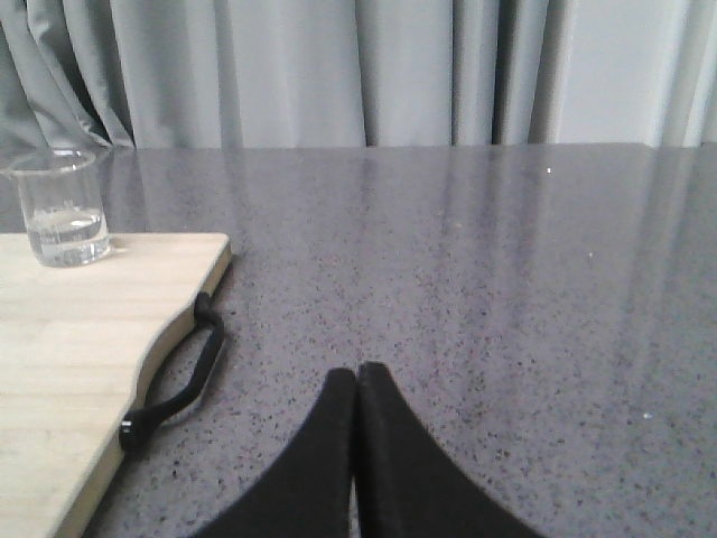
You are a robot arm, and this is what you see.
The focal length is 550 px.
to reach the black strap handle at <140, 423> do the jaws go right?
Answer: No.
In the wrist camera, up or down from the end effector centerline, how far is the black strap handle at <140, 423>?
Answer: 6.9 cm down.
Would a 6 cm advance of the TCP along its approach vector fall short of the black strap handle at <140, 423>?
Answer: Yes.
